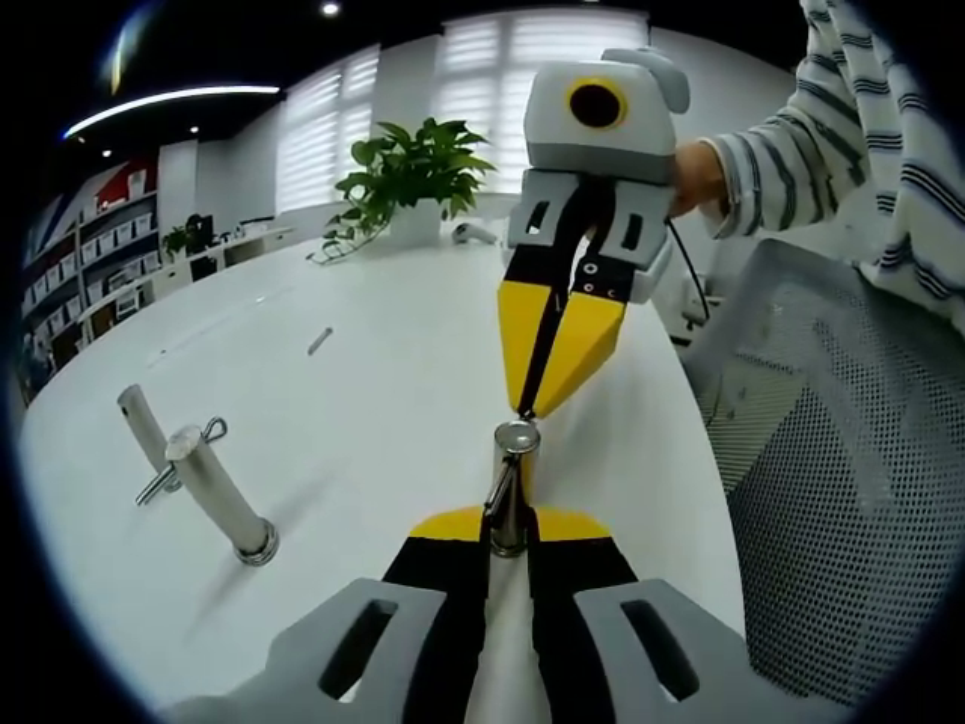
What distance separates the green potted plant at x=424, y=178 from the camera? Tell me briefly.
0.656 meters, roughly.
